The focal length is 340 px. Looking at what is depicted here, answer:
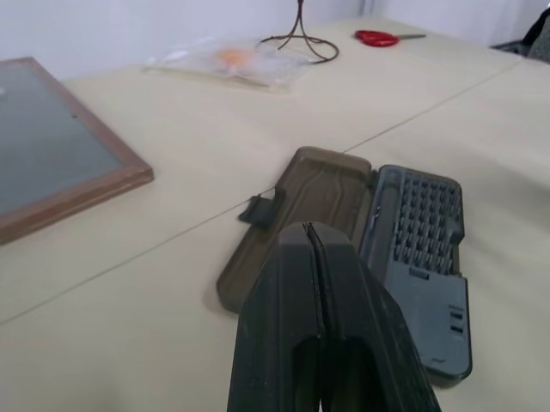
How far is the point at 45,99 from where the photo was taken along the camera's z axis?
411 millimetres

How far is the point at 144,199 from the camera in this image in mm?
301

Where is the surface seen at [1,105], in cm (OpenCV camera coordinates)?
(-32.4, -12.3, 39.6)

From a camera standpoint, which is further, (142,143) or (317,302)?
(142,143)

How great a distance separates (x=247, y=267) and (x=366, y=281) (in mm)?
183

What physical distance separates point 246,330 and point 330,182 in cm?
27.1

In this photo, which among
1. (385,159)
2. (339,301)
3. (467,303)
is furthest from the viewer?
(385,159)

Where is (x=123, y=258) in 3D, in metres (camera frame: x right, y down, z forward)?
(-0.112, 0.038, 0.251)

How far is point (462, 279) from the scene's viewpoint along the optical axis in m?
0.231

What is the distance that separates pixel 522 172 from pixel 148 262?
38.2 cm

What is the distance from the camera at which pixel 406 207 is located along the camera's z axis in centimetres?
28.1

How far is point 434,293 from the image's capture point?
223mm

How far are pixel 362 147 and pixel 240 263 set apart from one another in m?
0.211

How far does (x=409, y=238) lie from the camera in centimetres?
25.6

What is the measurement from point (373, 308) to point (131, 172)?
294 mm

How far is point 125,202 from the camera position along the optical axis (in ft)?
0.979

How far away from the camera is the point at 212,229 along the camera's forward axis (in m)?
0.277

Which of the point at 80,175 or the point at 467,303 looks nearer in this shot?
the point at 467,303

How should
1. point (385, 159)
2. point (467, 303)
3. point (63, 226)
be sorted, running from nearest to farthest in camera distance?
point (467, 303) < point (63, 226) < point (385, 159)

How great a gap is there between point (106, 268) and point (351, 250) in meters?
0.223

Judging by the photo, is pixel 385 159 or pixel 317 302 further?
pixel 385 159

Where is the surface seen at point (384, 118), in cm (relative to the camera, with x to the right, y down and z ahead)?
(14.1, -11.5, 43.2)

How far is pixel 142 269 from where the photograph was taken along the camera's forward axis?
9.63 inches
